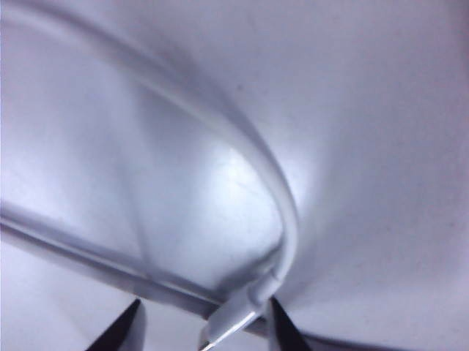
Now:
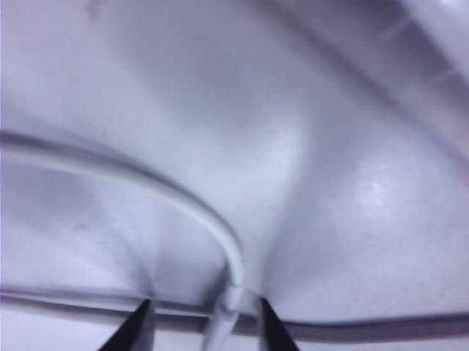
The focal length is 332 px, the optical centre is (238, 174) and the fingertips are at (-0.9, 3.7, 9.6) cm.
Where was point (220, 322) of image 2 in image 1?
[245, 311]
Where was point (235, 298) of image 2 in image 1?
[269, 291]
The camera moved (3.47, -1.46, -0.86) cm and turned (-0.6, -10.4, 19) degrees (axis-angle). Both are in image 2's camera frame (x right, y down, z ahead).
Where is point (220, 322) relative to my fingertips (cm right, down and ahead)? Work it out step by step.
In image 1: (245, 311)
Lens distortion: small
Without the rotation = (245, 311) rotated by (0.6, 10.4, -19) degrees = (350, 291)
Shift in x = 350 - 220 = 130 px
Pixels from centre = 350 - 238 = 112 px
Depth = (focal length × move right - pixels from centre × move ahead) / shift = (332 × 3.47 - 112 × (-0.86)) / 130 = (1152.04 - (-96.32)) / 130 = 1248.36 / 130 = 9.6 cm
Right of the camera = (x - centre x) × depth / focal length = (220 - 238) × 9.6 / 332 = -0.5 cm
Down from the camera = (y - centre y) × depth / focal length = (322 - 174) × 9.6 / 332 = 4.3 cm
Offset = (right, down, depth) - fingertips = (-0.5, 4.3, 9.6) - (-0.9, 3.7, 9.6) = (0.4, 0.6, 0.0) cm
Between the fingers? yes
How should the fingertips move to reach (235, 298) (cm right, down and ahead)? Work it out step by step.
In image 1: (269, 291)
Lens distortion: small
Without the rotation = (269, 291) rotated by (0.6, 10.4, -19) degrees = (368, 265)
Shift in x = 368 - 235 = 133 px
Pixels from centre = 368 - 238 = 130 px
Depth = (focal length × move right - pixels from centre × move ahead) / shift = (332 × 3.47 - 130 × (-0.86)) / 133 = (1152.04 - (-111.8)) / 133 = 1263.84 / 133 = 9.5 cm
Right of the camera = (x - centre x) × depth / focal length = (235 - 238) × 9.5 / 332 = -0.1 cm
Down from the camera = (y - centre y) × depth / focal length = (298 - 174) × 9.5 / 332 = 3.5 cm
Offset = (right, down, depth) - fingertips = (-0.1, 3.5, 9.5) - (-0.9, 3.7, 9.6) = (0.8, -0.2, -0.1) cm
Between the fingers? yes
